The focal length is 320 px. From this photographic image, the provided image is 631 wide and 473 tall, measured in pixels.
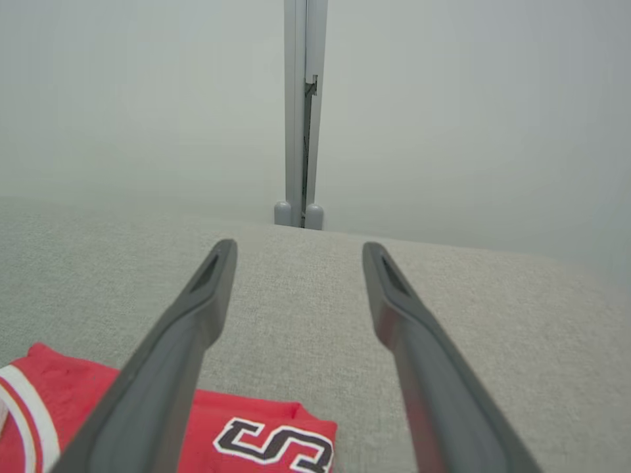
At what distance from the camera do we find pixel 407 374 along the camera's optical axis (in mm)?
75

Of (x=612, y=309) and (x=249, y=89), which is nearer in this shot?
(x=612, y=309)

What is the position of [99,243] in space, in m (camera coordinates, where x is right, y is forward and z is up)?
(-0.251, 0.361, -0.008)

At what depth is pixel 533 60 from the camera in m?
0.492

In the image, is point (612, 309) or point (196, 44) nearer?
point (612, 309)

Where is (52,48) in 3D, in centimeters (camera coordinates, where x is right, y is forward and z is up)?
(-51.9, 58.9, 37.1)

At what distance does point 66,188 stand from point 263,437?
890 millimetres

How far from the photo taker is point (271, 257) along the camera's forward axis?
1.172 feet

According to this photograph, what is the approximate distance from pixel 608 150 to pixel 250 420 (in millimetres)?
697

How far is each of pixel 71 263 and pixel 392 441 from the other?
0.347 meters

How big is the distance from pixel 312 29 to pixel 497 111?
1.107 ft

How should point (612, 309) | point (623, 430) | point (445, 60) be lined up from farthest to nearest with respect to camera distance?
point (445, 60), point (612, 309), point (623, 430)

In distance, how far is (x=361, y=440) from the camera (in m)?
0.206

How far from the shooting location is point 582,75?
492 millimetres

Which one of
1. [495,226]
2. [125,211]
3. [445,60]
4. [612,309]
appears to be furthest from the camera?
[495,226]

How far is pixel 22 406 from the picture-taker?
0.570 feet

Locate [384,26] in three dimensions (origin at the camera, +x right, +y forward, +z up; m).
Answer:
(0.109, 0.500, 0.331)

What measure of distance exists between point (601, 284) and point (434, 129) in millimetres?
342

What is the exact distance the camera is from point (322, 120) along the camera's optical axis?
600mm

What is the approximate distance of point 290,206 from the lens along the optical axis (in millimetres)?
701

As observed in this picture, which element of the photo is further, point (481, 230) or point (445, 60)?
point (481, 230)

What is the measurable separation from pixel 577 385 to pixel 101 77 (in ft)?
2.768

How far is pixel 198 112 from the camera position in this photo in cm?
61.9
